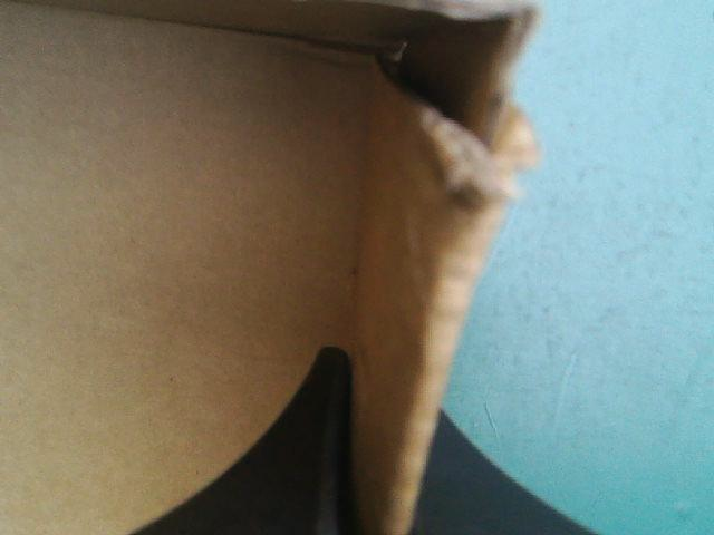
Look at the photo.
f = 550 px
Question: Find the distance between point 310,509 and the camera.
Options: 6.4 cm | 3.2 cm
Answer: 6.4 cm

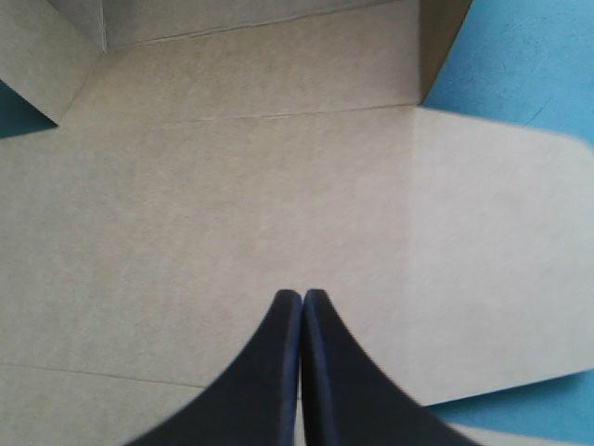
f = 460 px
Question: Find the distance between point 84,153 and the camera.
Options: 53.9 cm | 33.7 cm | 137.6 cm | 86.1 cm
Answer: 33.7 cm

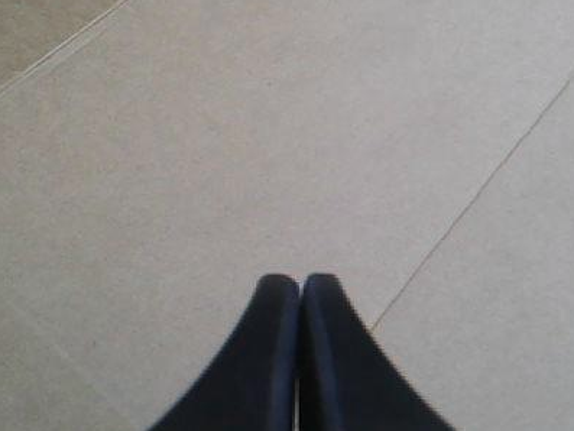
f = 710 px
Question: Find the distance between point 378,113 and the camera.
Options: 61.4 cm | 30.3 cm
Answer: 30.3 cm

